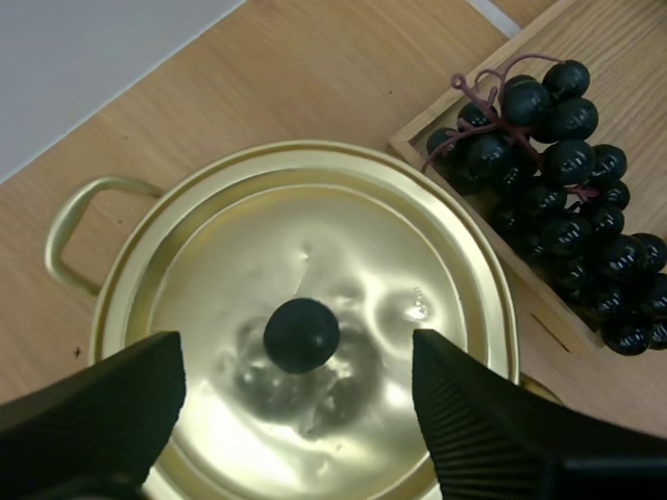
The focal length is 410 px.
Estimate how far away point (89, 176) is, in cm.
25.3
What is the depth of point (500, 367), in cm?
16.0
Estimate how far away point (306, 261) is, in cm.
16.9
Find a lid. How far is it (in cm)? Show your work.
Location: (344, 245)
Edges: (94, 320), (514, 320)
Apparent size = 514 - 94 = 420 px
Physical size ~ 16.9 cm
Distance = focal length * physical size / apparent size = 410 * 16.9 / 420 = 16.5 cm
